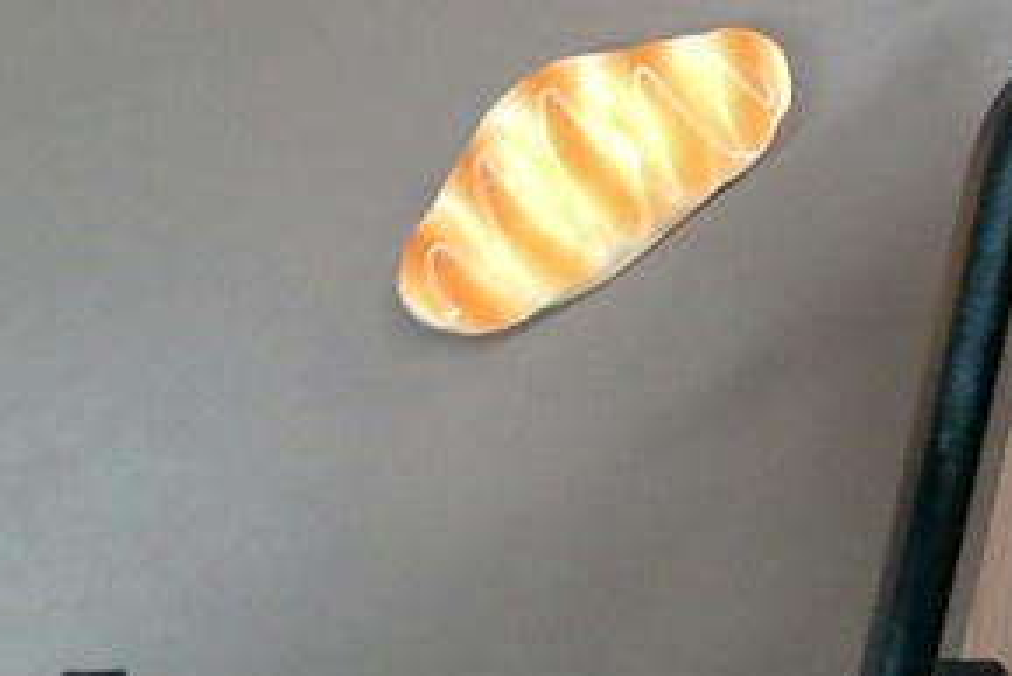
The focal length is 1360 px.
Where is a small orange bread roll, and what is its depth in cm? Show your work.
Position in the image: (590, 180)
Opposite edges: (407, 308), (750, 31)
Apparent size = √((750 − 407)² + (308 − 31)²) = 441 px
Physical size ≈ 12.8 cm
Distance = focal length × physical size / apparent size = 1360 × 12.8 / 441 = 39.5 cm
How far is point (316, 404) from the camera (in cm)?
40.8
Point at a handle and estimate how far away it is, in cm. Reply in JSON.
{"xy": [947, 485], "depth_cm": 18.0}
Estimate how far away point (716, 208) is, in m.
0.399
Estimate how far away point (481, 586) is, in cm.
40.6
